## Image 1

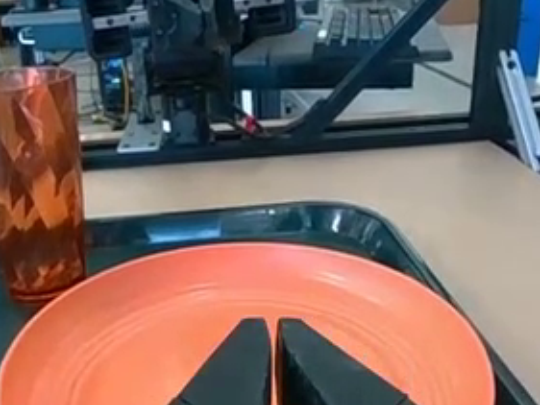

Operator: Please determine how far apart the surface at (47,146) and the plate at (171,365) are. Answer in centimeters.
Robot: ~17 centimetres
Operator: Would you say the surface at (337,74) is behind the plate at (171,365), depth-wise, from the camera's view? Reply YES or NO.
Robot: YES
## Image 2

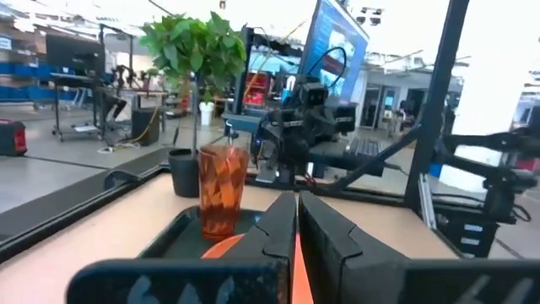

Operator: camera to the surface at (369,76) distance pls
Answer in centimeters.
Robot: ~494 centimetres
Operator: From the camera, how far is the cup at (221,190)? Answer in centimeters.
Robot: ~48 centimetres
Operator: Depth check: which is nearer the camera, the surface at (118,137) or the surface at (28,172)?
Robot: The surface at (28,172)
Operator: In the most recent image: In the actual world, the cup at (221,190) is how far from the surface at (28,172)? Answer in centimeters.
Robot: ~382 centimetres
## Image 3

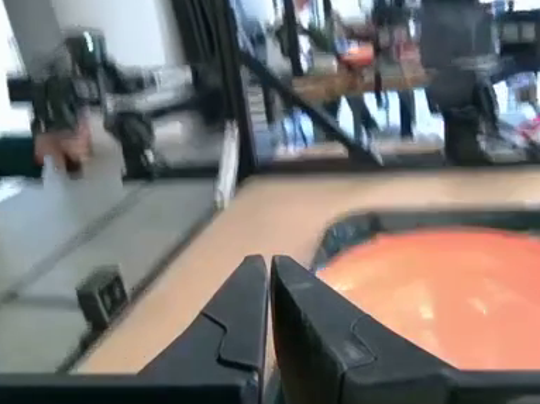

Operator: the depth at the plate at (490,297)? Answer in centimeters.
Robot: ~45 centimetres
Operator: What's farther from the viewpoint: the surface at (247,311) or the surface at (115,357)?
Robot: The surface at (115,357)
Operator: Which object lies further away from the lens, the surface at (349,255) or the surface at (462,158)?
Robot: The surface at (462,158)
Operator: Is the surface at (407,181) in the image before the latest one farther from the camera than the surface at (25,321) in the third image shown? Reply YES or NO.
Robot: NO
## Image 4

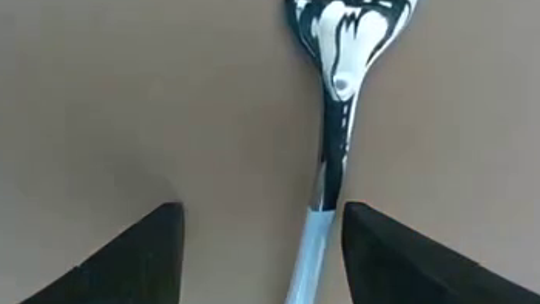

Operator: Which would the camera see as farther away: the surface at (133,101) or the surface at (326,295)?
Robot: The surface at (326,295)
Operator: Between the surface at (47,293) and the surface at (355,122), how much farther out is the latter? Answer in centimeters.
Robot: ~5 centimetres
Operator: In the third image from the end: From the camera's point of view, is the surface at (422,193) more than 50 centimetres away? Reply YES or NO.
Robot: YES
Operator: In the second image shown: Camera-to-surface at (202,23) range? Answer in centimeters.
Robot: ~58 centimetres
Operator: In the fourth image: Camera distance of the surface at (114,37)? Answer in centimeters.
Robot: ~9 centimetres
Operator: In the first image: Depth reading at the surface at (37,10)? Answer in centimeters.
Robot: ~115 centimetres
